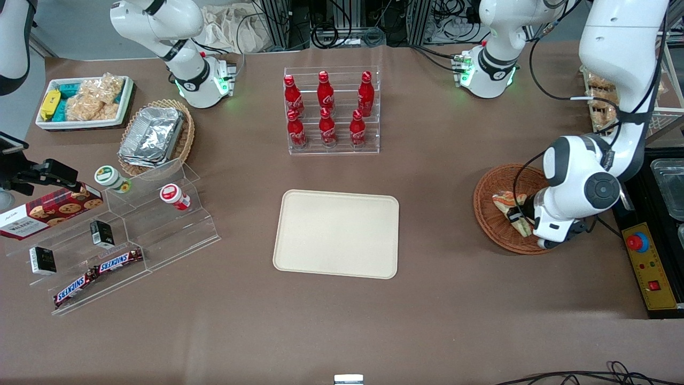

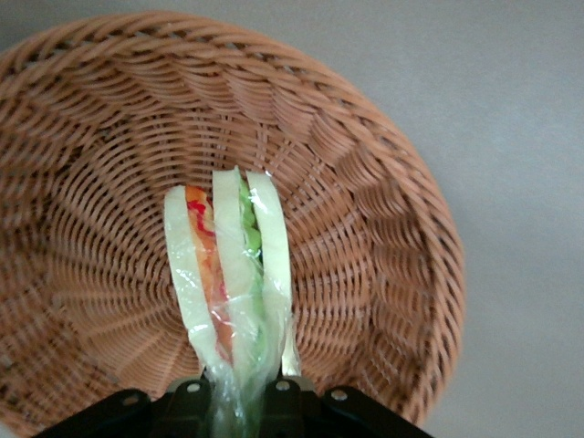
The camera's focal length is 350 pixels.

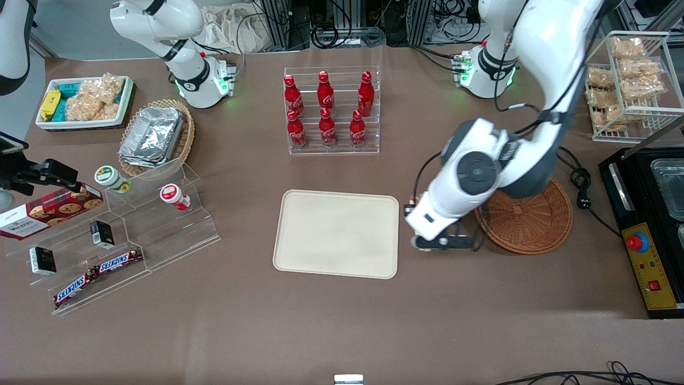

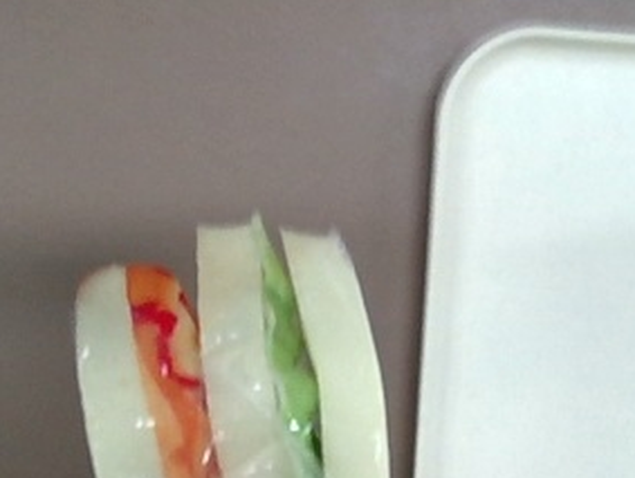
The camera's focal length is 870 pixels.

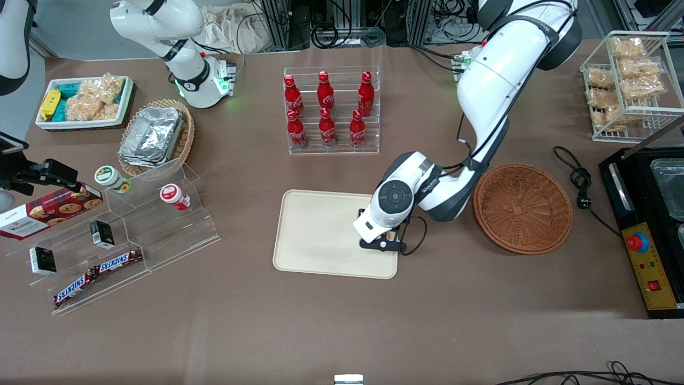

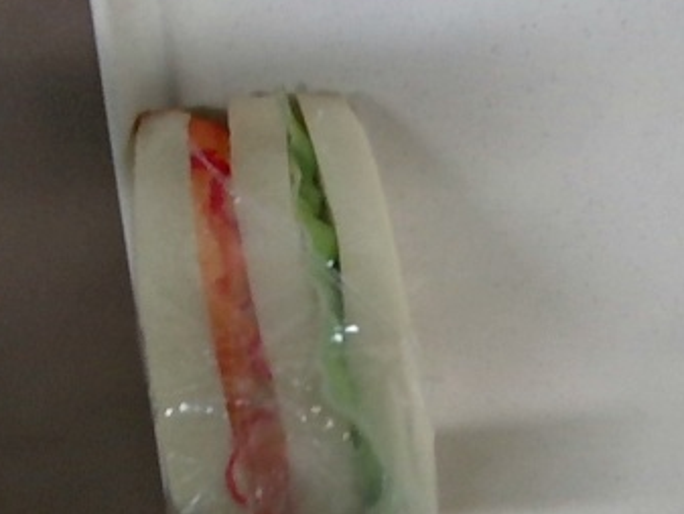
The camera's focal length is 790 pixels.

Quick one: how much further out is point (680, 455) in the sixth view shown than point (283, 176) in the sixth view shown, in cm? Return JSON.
{"answer_cm": 3.9}
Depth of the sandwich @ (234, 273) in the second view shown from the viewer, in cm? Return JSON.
{"answer_cm": 14.7}
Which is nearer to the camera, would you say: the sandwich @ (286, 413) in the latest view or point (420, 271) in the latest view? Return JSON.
{"answer": "sandwich @ (286, 413) in the latest view"}
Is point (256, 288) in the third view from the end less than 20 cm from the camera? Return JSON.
{"answer": true}
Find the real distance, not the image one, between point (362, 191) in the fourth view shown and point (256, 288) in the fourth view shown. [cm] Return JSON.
{"answer_cm": 19.8}
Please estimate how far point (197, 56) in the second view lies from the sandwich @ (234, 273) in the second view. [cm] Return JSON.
{"answer_cm": 9.1}
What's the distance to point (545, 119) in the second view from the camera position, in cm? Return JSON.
{"answer_cm": 19.3}
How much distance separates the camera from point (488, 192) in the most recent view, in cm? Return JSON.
{"answer_cm": 18.3}
